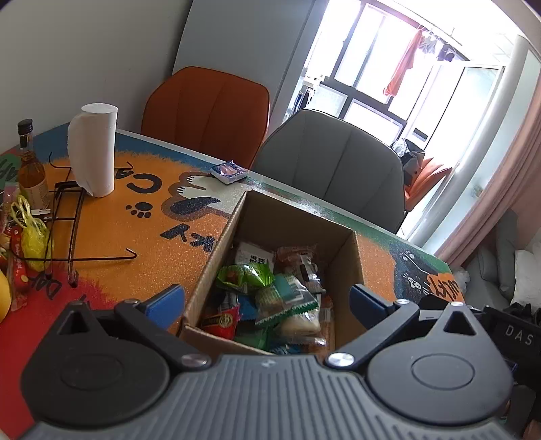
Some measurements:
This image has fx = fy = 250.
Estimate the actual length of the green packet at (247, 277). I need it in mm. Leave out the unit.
58

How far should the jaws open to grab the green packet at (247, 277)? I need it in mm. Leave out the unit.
30

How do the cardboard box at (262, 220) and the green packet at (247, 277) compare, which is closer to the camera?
green packet

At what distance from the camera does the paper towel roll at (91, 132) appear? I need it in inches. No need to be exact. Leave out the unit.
11

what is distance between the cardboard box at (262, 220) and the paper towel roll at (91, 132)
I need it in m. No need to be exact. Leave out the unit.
0.28

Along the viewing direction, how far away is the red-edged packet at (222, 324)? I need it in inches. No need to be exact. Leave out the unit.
8

